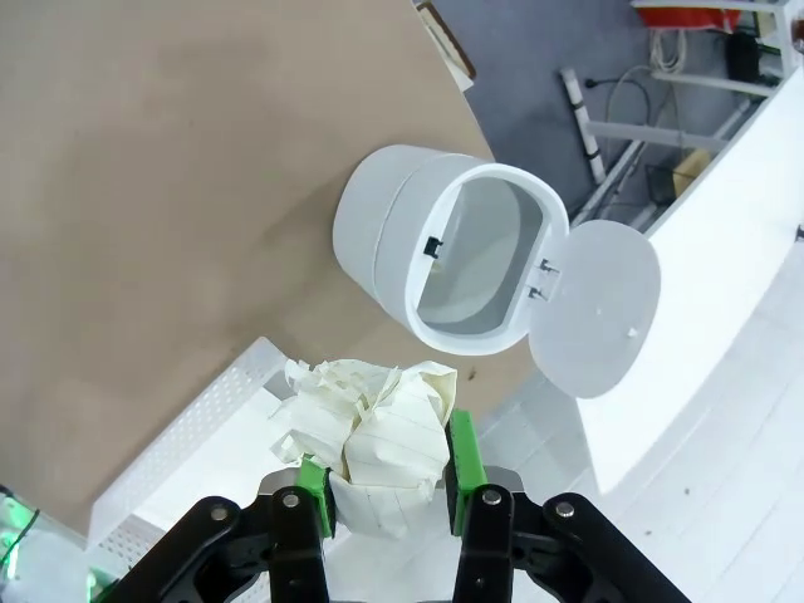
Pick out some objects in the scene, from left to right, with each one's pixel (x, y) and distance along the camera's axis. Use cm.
white perforated basket: [118, 538]; 35.8 cm
white trash can: [472, 255]; 39.3 cm
white coiled cable: [675, 63]; 170.8 cm

